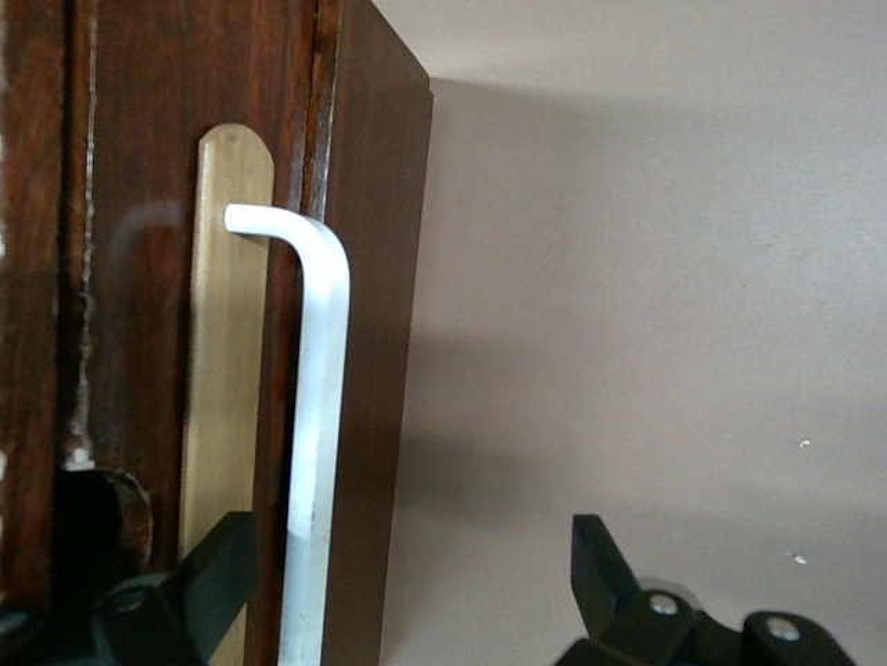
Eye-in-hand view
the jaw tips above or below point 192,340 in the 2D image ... below
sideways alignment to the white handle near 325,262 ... 2.1 centimeters left
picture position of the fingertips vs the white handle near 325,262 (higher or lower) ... lower
